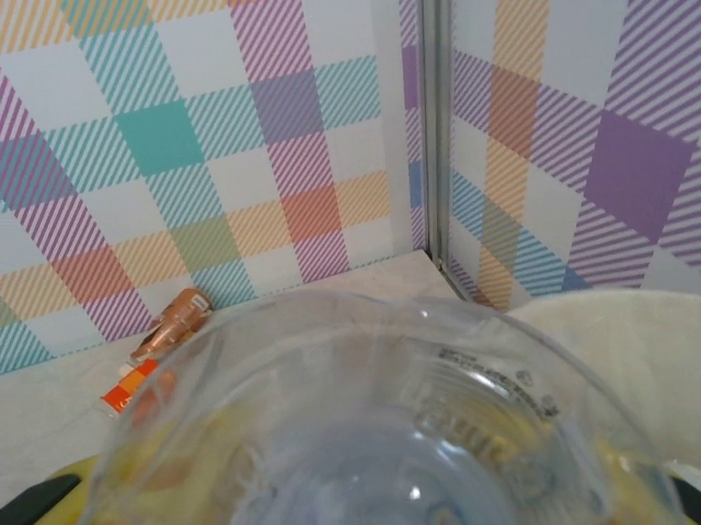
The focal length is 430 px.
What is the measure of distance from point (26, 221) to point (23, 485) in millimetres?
340

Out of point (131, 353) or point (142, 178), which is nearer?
point (142, 178)

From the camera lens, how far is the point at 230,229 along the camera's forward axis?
26.57 inches

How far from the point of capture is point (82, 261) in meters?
0.64

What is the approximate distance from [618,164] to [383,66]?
350 millimetres

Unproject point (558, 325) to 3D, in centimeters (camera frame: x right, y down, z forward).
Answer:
(13.1, 3.8, 26.3)

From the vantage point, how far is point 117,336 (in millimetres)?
728

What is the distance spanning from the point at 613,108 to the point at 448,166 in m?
0.33

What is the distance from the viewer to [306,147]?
63.3 cm

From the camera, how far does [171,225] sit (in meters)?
0.64

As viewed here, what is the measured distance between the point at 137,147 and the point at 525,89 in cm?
48.0

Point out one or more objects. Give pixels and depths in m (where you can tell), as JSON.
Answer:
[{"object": "clear plastic bottle", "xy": [372, 426]}, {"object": "bin", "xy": [615, 328], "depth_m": 0.261}]

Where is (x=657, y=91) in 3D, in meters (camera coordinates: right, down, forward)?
(0.229, -0.127, 0.313)

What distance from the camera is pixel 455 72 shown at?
0.58m

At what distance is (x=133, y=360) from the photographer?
628 mm

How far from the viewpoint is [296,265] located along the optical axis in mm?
749

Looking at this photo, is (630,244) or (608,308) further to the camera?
(630,244)

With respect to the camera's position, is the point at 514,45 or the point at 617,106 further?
the point at 514,45
